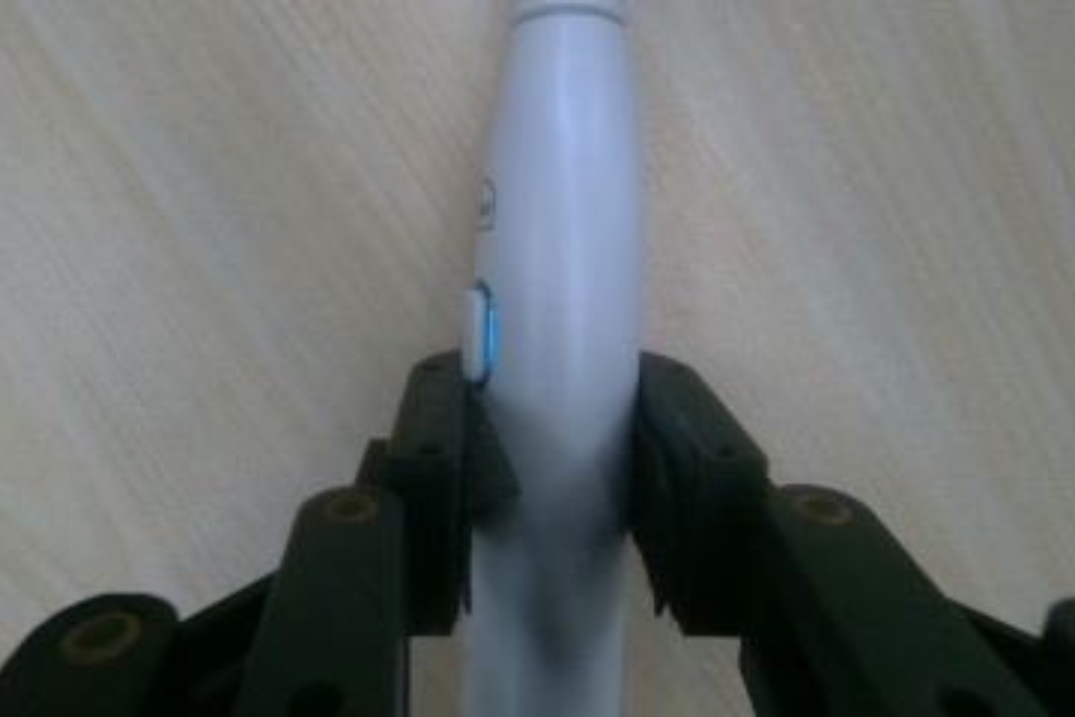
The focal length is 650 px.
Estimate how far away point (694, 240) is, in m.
0.11
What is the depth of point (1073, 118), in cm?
10.9
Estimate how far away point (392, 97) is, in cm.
10.9
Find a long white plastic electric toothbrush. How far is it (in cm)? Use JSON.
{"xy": [550, 342], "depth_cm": 8.3}
